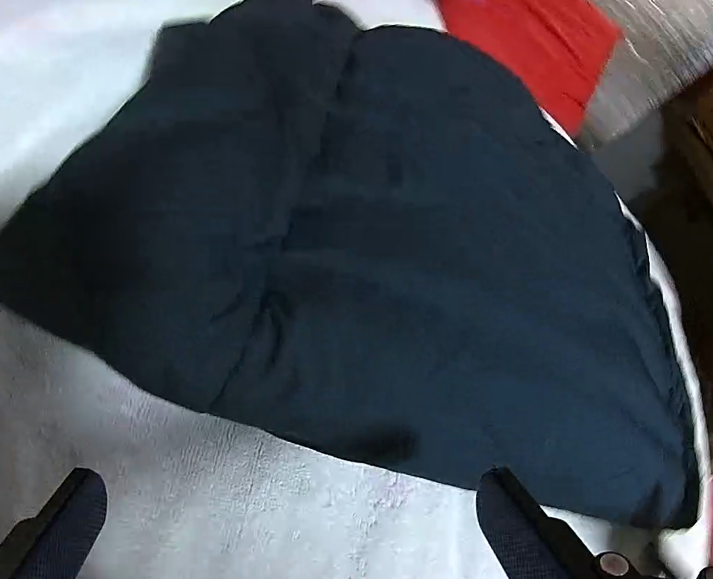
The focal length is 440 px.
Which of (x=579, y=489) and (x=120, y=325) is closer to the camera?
(x=120, y=325)

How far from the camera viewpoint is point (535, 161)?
12.08 inches

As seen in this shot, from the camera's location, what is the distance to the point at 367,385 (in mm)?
167

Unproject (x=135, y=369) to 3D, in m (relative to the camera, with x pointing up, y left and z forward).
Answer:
(-0.027, 0.076, 0.136)

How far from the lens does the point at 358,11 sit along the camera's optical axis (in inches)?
17.59

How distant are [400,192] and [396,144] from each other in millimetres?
34

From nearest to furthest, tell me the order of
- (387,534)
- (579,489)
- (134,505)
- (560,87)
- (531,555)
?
(531,555) → (134,505) → (387,534) → (579,489) → (560,87)

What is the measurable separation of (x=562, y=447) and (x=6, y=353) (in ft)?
0.88

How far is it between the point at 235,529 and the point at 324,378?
0.07m

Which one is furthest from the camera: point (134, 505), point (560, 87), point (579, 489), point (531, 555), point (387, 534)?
point (560, 87)

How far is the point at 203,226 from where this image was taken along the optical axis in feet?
0.48

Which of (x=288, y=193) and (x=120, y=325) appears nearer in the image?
(x=120, y=325)

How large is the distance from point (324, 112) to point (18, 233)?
0.15m

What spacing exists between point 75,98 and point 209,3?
0.21m

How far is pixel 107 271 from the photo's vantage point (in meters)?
0.13

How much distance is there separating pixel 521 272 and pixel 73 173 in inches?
8.72

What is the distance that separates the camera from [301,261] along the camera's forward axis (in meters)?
0.17

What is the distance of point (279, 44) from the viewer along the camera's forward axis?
0.22m

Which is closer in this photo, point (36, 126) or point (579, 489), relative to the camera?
point (36, 126)

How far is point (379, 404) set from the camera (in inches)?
6.63

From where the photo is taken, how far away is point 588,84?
766 mm

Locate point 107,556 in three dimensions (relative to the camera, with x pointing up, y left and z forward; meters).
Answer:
(-0.089, 0.082, 0.109)

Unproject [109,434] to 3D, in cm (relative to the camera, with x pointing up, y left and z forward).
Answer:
(-5.0, 8.6, 13.0)
